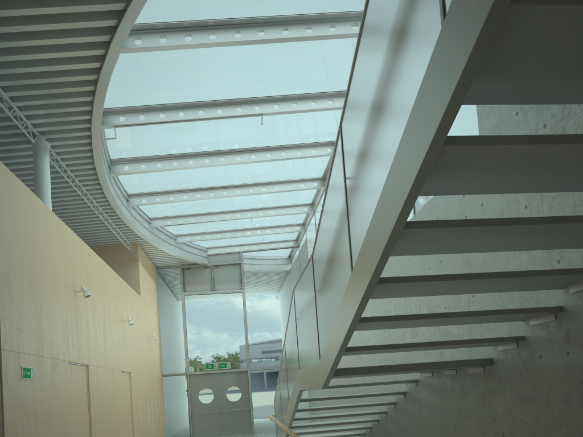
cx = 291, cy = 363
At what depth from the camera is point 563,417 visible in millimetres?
3477

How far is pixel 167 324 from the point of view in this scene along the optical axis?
15739mm

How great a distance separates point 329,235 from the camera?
367 centimetres

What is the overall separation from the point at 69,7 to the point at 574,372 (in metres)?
5.59

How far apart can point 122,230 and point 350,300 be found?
397 inches

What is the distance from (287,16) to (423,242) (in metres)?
5.01

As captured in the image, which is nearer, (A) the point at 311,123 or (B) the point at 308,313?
(B) the point at 308,313

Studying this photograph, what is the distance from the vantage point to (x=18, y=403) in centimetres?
529

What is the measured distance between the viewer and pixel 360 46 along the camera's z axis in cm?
256

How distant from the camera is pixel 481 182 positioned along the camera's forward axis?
2204 mm

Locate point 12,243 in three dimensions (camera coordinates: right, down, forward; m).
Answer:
(-3.12, -1.34, 5.41)

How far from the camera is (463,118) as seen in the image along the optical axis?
469 centimetres

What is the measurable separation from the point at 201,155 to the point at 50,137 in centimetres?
294

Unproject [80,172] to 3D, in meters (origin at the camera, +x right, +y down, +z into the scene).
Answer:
(-3.59, -3.26, 8.24)

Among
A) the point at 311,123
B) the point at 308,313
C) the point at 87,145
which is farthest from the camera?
the point at 311,123

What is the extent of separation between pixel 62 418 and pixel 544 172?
632 cm

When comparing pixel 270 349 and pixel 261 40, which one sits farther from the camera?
pixel 270 349

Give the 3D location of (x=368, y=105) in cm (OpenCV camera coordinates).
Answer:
(40, -133, 250)

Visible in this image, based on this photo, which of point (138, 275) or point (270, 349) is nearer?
point (138, 275)

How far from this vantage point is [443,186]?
2.22 m

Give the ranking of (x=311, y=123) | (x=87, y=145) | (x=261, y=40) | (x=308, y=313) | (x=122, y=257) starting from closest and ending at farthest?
(x=308, y=313)
(x=261, y=40)
(x=87, y=145)
(x=311, y=123)
(x=122, y=257)

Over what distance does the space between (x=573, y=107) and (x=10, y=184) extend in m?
5.52

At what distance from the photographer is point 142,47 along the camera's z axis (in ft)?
19.0
